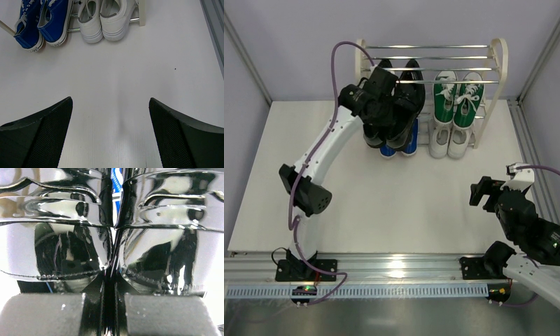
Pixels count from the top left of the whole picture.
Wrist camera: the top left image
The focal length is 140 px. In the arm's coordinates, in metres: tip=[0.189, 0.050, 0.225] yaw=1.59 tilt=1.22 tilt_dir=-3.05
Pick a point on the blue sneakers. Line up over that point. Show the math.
Blue sneakers: at (42, 21)
Where the gripper would land: (127, 118)
Offset right in the image ≈ -0.234 m
Offset up in the image ≈ 0.272 m
Image right, in the arm's axes = (cos(yaw), sin(yaw)) = (cos(1.59), sin(1.59)) = (-0.019, 1.000)
Image up, in the arm's axes = (-sin(yaw), cos(yaw)) = (-1.000, -0.019)
Move = offset right * image right + offset up * image up = -0.234 * (-0.019, 1.000) + 0.272 * (-1.000, -0.019) = (-0.268, -0.239) m
New position = tip + move = (0.189, 0.050) + (-0.268, -0.239) = (-0.079, -0.189) m
Length of the move = sqrt((-0.268)^2 + (-0.239)^2) = 0.359 m
Lined up already (within 0.02 m)? 0.359 >= 0.02, so no
